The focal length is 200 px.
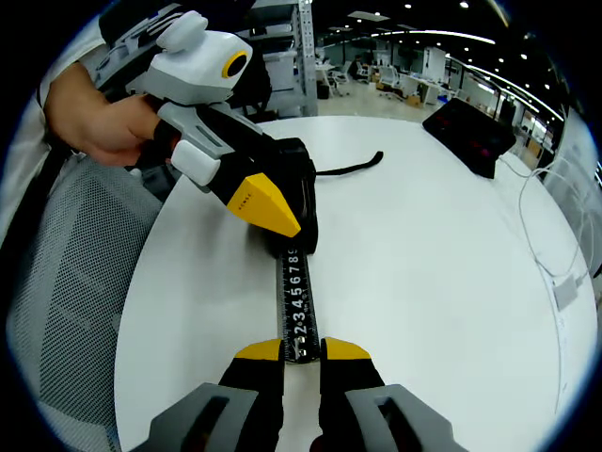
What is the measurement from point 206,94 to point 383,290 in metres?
0.221

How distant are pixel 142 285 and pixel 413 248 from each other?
0.972ft

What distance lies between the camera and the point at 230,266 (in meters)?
0.178

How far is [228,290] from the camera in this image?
0.164 m

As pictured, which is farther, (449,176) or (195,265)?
(449,176)

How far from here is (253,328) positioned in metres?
0.143

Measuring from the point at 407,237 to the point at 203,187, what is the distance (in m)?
0.193

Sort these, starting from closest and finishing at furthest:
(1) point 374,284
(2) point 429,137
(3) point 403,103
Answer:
(1) point 374,284
(2) point 429,137
(3) point 403,103

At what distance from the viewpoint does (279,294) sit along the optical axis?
16.0 cm

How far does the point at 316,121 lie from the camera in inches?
15.66

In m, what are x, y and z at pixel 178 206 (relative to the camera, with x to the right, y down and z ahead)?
(-0.182, -0.047, 0.245)

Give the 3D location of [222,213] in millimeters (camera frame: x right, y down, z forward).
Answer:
(-98, -31, 225)

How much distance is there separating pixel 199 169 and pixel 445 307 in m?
0.220

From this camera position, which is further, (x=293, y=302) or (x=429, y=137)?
(x=429, y=137)

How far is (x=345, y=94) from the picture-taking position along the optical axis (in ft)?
9.744

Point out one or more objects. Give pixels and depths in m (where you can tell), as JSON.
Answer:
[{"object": "mesh chair", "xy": [66, 312]}, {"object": "black tape measure case", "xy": [293, 192], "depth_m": 0.153}]

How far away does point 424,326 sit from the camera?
5.17 inches

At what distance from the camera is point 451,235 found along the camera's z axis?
0.600 ft
